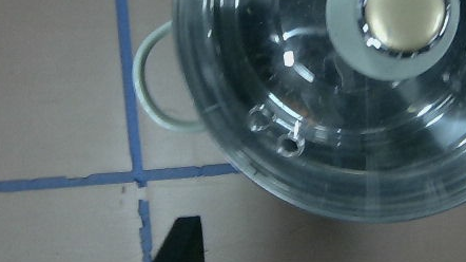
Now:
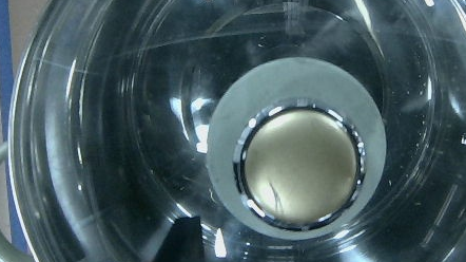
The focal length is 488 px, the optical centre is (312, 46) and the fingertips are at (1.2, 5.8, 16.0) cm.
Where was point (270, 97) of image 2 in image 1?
out of view
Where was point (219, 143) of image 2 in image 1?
[338, 6]
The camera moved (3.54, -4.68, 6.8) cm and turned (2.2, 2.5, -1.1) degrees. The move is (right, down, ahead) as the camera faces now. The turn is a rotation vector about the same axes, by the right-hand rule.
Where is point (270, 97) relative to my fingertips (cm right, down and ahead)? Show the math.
In image 1: out of view, so can't triangulate
Depth: about 16.4 cm
Right of the camera = (x - centre x) * depth / focal length = (270 - 312) * 16.4 / 488 = -1.4 cm
Down from the camera = (y - centre y) * depth / focal length = (97 - 46) * 16.4 / 488 = 1.7 cm
From the fingertips = (right, down, depth) - fingertips = (-1.4, 1.7, 16.4) - (1.2, 5.8, 16.0) = (-2.6, -4.1, 0.4) cm
Would the fingertips close on that exact spot? no
